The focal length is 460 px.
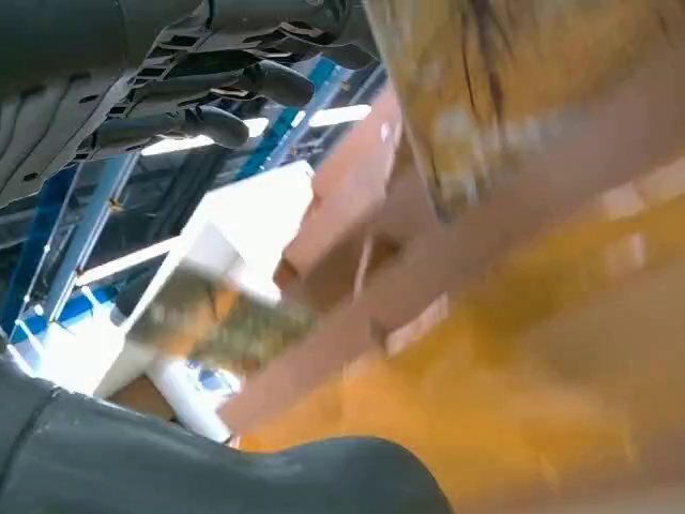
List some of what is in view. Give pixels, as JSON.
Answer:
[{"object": "box", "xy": [530, 269]}]

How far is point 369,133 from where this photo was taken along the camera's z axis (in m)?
0.251

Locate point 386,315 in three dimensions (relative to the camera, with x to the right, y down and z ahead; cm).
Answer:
(1.1, 1.4, 11.5)

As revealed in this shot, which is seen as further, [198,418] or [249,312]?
[198,418]

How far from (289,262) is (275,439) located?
10.4cm

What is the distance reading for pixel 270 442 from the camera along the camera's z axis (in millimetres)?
165

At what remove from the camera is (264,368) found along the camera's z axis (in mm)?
150

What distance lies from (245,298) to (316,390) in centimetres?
3.8

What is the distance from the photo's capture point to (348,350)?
126mm

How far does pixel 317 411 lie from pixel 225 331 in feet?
0.125

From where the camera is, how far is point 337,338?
0.417 ft

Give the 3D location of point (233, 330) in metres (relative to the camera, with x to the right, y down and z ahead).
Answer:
(-0.033, 0.022, 0.137)

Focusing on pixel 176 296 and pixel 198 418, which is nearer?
pixel 176 296

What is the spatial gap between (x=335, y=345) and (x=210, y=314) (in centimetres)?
3.7

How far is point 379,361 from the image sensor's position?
0.122 m

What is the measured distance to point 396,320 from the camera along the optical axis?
114 mm

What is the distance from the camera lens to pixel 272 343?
5.62 inches
